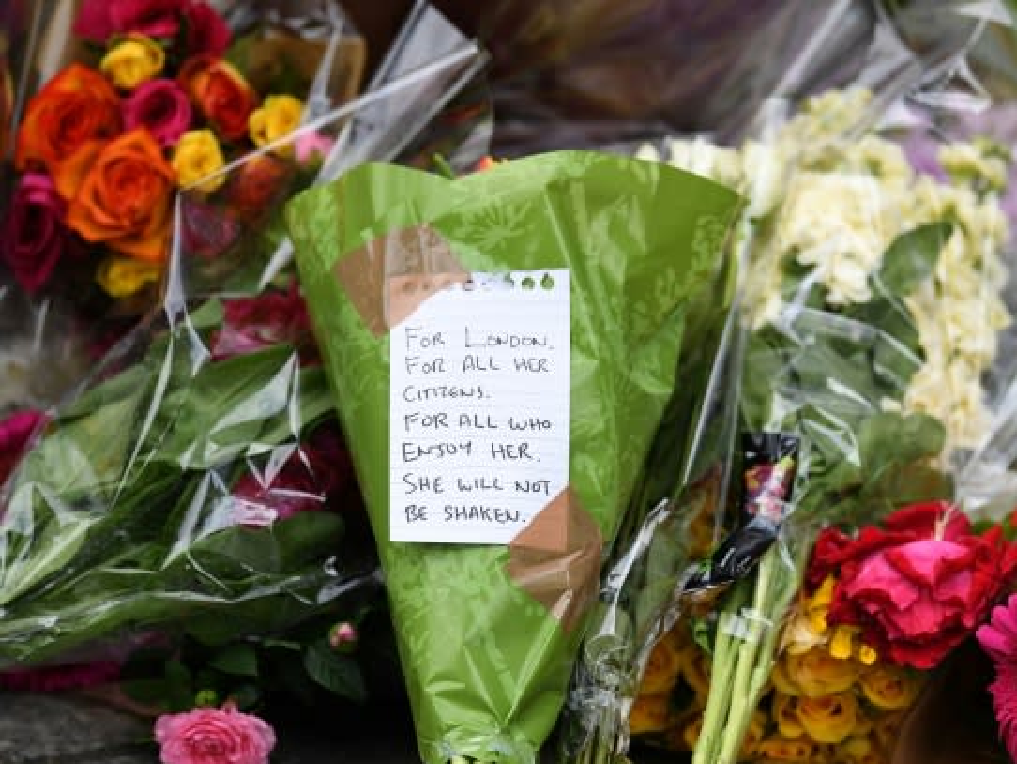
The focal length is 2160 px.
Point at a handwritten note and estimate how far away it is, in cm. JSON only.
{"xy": [481, 408], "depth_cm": 114.5}
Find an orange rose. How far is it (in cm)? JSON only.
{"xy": [121, 194], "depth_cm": 138.1}
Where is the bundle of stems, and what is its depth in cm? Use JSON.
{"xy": [727, 723], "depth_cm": 116.8}
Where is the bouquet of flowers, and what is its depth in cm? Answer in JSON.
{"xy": [591, 440], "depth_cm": 114.9}
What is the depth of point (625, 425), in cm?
117.1
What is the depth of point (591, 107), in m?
1.552
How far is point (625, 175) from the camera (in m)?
1.178
